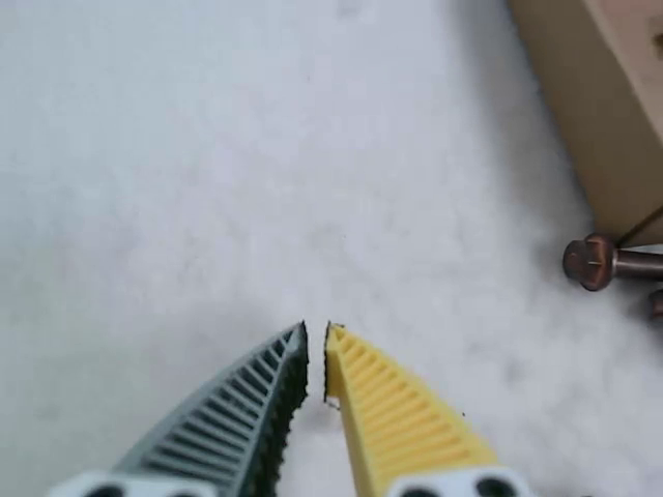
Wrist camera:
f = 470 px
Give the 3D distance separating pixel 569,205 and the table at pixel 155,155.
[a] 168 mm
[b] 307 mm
a
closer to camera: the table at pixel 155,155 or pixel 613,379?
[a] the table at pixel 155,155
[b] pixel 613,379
b
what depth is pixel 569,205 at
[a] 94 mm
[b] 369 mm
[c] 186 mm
c
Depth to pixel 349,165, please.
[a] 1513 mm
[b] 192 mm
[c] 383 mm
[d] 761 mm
b
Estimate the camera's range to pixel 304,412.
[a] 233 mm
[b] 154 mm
b
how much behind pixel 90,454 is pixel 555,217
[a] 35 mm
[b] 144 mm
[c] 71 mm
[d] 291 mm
a
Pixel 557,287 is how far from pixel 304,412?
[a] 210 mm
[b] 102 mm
b
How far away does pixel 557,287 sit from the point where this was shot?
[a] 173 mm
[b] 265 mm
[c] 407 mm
a
